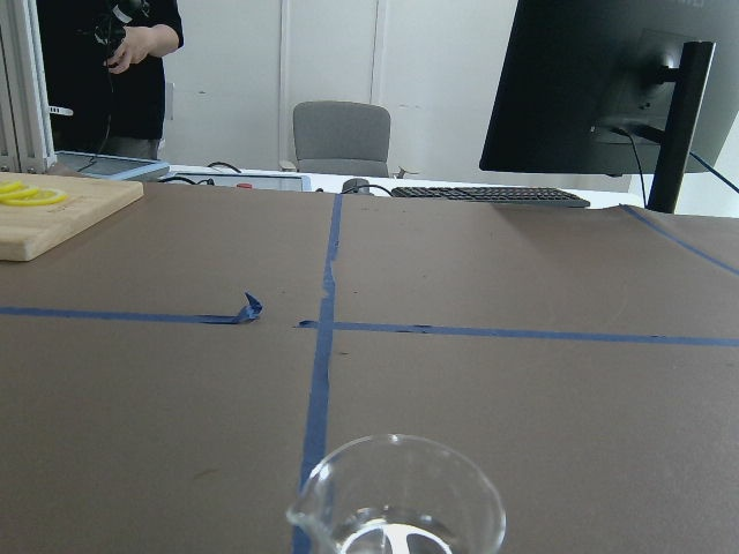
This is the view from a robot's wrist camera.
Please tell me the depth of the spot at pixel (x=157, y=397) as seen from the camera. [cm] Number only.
27.0
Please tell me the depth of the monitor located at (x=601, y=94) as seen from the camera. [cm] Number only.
79.3
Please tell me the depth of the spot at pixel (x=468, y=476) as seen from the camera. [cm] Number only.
23.4
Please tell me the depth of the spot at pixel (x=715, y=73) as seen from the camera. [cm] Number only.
85.0
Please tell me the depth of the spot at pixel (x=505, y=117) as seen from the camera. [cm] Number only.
75.9
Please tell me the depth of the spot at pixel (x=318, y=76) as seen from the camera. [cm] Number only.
246.0
